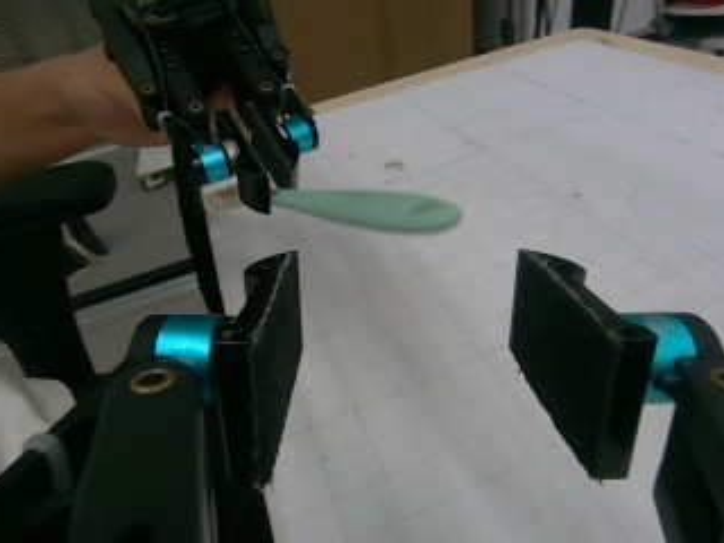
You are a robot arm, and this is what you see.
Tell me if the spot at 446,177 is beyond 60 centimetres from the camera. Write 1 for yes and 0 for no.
0
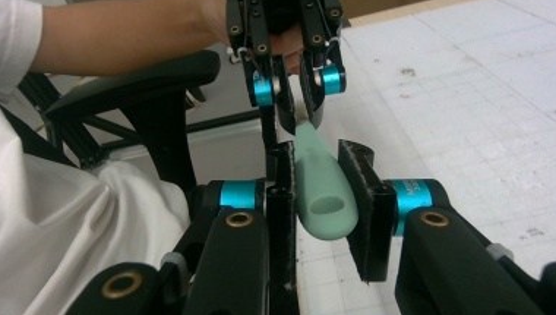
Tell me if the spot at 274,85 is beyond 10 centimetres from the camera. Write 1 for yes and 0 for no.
1
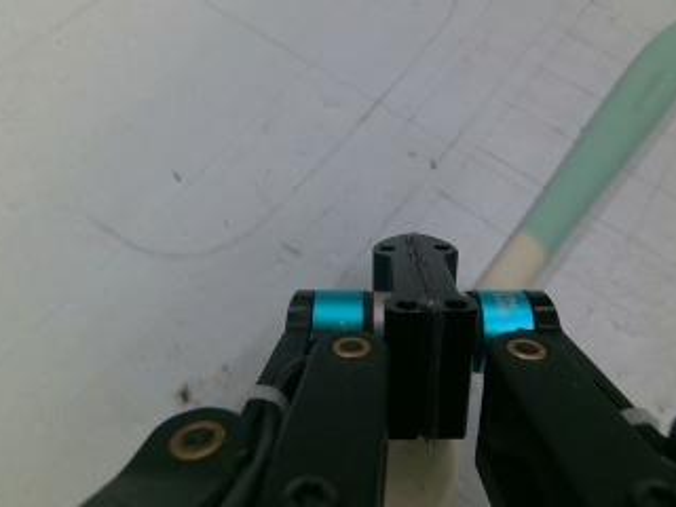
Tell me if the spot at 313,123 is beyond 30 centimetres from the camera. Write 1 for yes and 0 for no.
0
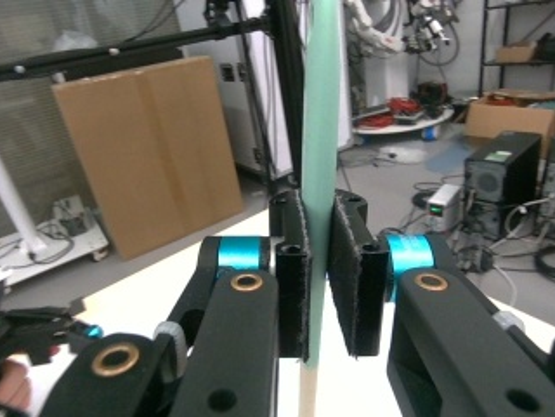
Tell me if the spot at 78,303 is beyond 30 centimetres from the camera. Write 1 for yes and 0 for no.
1
